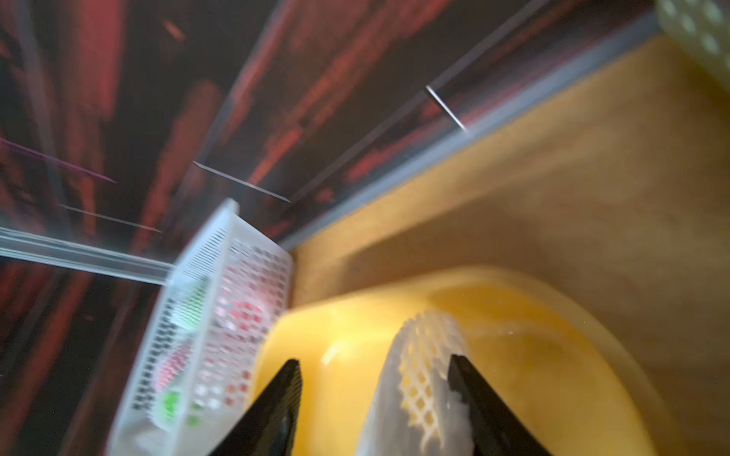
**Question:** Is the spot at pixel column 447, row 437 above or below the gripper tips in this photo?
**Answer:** below

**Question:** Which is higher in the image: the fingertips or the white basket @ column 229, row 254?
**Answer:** the white basket @ column 229, row 254

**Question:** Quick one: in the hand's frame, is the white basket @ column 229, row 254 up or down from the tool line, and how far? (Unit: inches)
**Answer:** down 2.4

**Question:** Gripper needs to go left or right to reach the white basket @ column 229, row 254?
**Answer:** left

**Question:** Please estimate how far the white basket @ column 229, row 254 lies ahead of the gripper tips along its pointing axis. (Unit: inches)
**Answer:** 6.6

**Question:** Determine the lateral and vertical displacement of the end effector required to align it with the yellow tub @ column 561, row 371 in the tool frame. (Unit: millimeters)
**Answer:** right 89, down 23

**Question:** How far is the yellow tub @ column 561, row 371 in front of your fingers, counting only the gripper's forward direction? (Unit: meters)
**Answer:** 0.017

